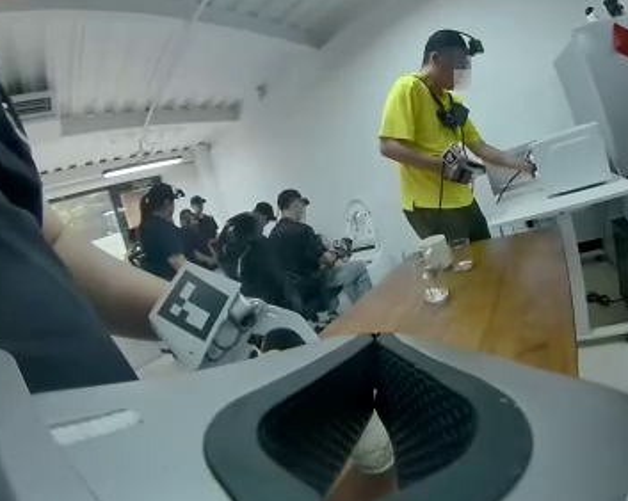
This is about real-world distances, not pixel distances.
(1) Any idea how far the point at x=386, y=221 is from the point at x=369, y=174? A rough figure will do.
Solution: ~49 centimetres
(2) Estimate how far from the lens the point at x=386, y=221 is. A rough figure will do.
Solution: ~255 centimetres
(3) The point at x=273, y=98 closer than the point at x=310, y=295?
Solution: No
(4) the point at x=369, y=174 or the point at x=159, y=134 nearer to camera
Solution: The point at x=369, y=174
